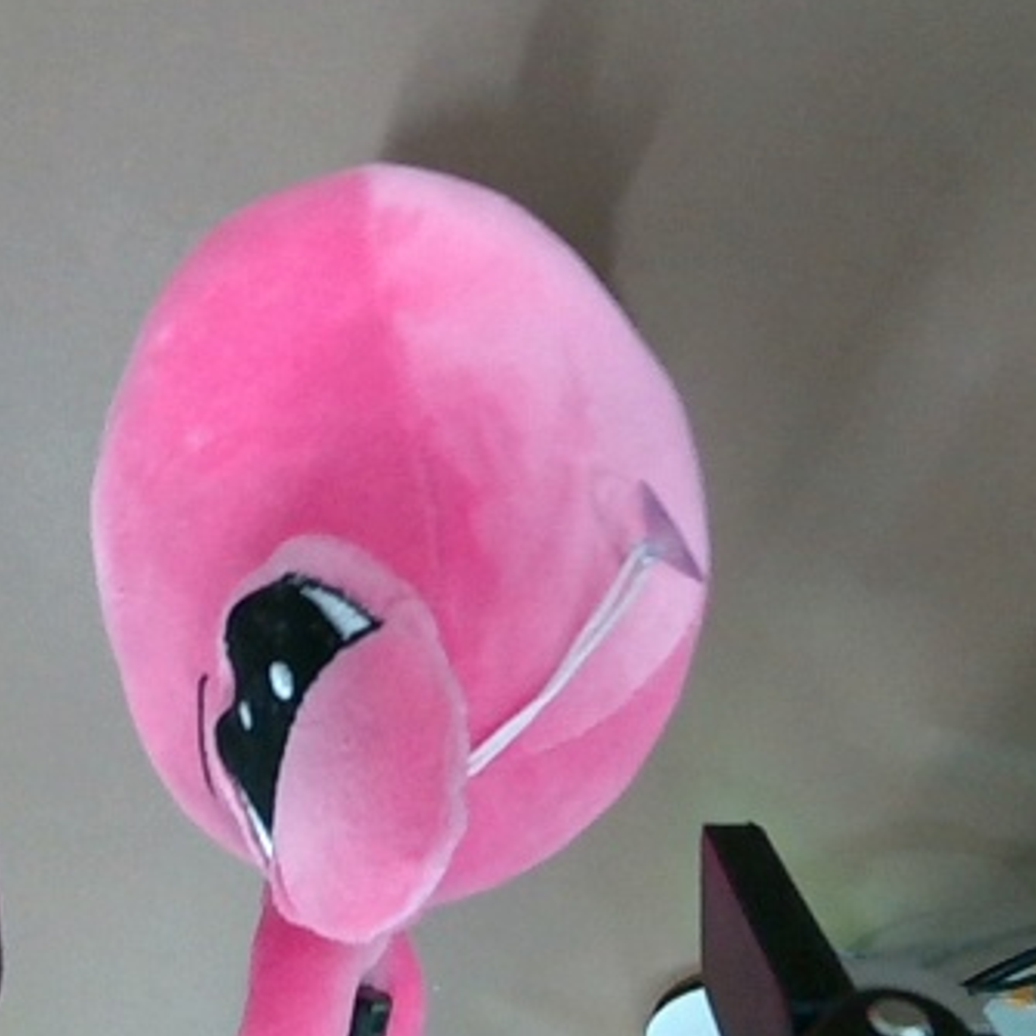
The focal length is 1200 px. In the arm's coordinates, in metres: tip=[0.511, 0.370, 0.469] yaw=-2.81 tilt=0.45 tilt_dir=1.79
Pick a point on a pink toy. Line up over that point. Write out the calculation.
Pink toy: at (394, 468)
Where the gripper would land: (369, 670)
Error right in the picture ≈ 0.002 m
Error up in the picture ≈ 0.008 m
Picture right, in the arm's axes = (cos(yaw), sin(yaw)) = (cos(-2.81), sin(-2.81)) = (-0.946, -0.326)
Picture up, in the arm's axes = (-sin(yaw), cos(yaw)) = (0.326, -0.946)
Move = error right × picture right + error up × picture up = 0.002 × (-0.946, -0.326) + 0.008 × (0.326, -0.946) = (0.001, -0.008) m
Target = tip + move = (0.511, 0.370) + (0.001, -0.008) = (0.512, 0.362) m
Distance to move = √(0.001² + (-0.008)²) = 0.008 m
Already lined up (within 0.02 m)? 0.008 < 0.02, so yes
